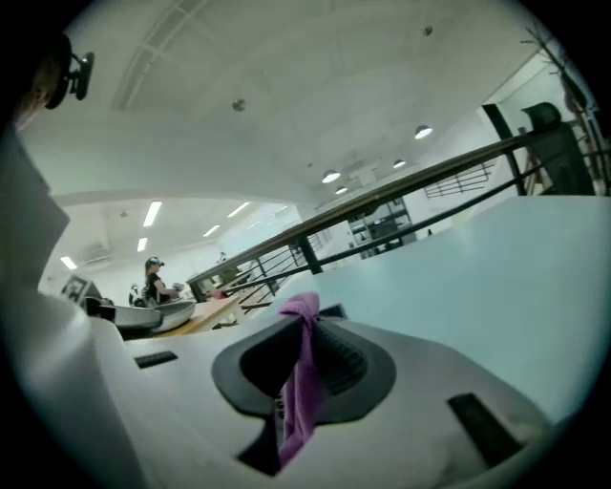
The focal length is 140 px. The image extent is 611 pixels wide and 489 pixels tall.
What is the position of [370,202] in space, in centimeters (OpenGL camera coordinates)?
(29.7, 17.6, -61.8)

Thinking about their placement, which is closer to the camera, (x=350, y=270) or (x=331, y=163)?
(x=350, y=270)

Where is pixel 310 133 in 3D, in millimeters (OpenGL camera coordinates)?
(115, 2730, -3138)

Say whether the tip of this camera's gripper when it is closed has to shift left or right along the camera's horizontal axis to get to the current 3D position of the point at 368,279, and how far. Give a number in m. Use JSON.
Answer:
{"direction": "right", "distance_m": 0.204}

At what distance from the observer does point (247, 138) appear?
8.670ft

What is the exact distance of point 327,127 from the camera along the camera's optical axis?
10.090ft

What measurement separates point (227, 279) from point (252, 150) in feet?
9.40

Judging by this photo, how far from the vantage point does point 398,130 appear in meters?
3.31

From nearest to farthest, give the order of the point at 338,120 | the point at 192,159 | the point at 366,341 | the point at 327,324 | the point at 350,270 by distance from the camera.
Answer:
the point at 366,341 → the point at 327,324 → the point at 350,270 → the point at 192,159 → the point at 338,120

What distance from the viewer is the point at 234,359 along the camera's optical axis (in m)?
0.05

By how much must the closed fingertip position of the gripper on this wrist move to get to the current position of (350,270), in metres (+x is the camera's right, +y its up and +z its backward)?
(0.185, -0.065, -0.446)

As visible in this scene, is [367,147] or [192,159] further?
[367,147]

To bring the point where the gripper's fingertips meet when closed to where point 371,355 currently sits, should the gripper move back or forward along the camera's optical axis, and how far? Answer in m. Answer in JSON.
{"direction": "back", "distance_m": 0.053}

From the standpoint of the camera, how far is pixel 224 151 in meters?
2.25

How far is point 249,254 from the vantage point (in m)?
0.93

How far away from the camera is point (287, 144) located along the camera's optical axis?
3292 millimetres

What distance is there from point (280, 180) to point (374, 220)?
5271mm

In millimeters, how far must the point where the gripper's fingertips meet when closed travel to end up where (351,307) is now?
270

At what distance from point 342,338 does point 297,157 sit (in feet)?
14.98

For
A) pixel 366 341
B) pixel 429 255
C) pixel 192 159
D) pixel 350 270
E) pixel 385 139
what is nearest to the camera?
pixel 366 341

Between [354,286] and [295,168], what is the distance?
4.67 metres

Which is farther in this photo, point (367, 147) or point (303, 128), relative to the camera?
point (367, 147)

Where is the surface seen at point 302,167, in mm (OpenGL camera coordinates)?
(-131, 2402, -4392)

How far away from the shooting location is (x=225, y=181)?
2269 mm

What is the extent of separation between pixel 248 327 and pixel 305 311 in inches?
1.73

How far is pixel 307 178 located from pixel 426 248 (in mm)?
5211

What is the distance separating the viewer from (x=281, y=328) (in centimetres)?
8.1
